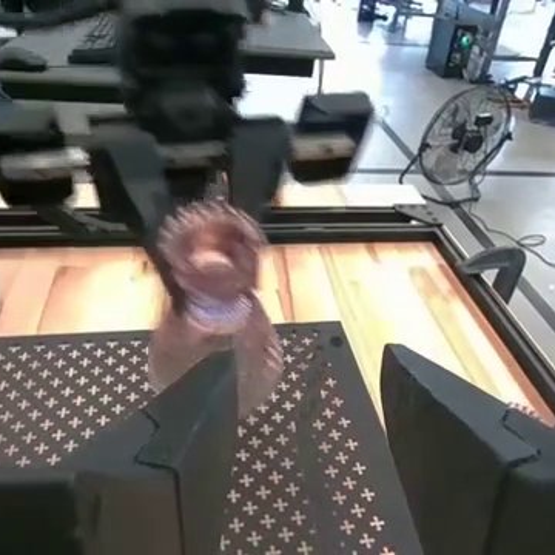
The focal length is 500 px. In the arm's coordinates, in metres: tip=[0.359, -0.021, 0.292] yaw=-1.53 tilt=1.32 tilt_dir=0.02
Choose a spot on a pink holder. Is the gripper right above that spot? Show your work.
Pink holder: pixel (215, 265)
Spot straight below the gripper: below the image
Gap right in the image ~ -0.028 m
Gap up in the image ~ 0.075 m
Image right, in the arm's axes = (cos(yaw), sin(yaw)) = (cos(-1.53), sin(-1.53)) = (0.041, -0.999)
Image up, in the arm's axes = (-sin(yaw), cos(yaw)) = (0.999, 0.041)
Move = gap right * image right + gap up * image up = -0.028 * (0.041, -0.999) + 0.075 * (0.999, 0.041) = (0.074, 0.031) m
New position = tip + move = (0.359, -0.021) + (0.074, 0.031) = (0.433, 0.010) m
Length of the move = sqrt(0.074**2 + 0.031**2) = 0.080 m
Lined up (within 0.02 m)? 0.080 >= 0.02, so no
